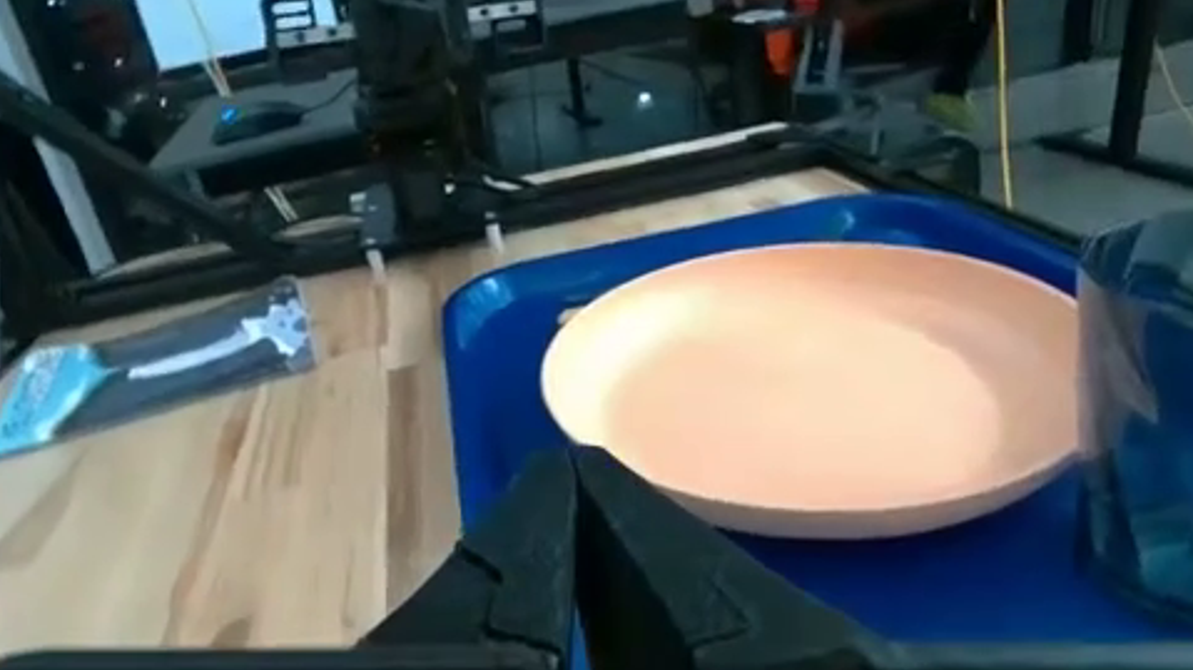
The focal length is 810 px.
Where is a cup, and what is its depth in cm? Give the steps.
Position in the image: (1179, 275)
Endpoints: (1180, 212), (1180, 616)
Apparent size = 616 - 212 = 404 px
True size ≈ 12.7 cm
Distance = focal length · true size / apparent size = 810 · 12.7 / 404 = 25.5 cm
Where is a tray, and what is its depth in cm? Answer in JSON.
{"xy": [975, 584], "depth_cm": 28.4}
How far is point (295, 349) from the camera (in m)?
0.562
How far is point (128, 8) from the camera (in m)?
3.085
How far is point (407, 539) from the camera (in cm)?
36.5
